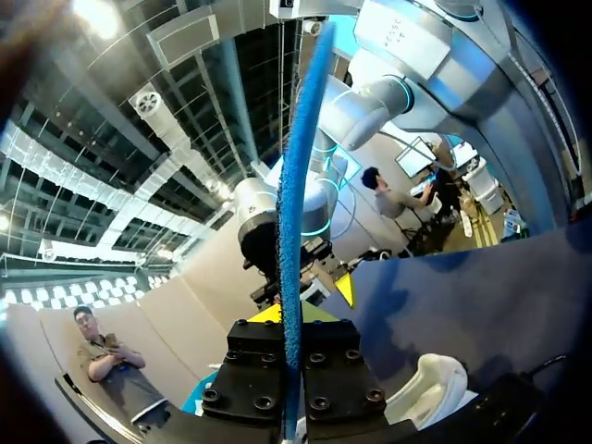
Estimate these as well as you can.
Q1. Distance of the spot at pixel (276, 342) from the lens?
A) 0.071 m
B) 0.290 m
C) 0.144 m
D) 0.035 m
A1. A

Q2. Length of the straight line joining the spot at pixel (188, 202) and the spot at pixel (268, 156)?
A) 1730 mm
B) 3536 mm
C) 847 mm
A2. B

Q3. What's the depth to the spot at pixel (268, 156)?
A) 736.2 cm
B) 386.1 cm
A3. A

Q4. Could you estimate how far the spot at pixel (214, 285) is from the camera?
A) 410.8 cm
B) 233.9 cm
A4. B

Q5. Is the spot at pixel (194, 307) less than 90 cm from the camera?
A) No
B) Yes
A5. A

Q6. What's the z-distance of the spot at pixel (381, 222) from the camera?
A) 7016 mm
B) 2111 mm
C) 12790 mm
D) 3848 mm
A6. B

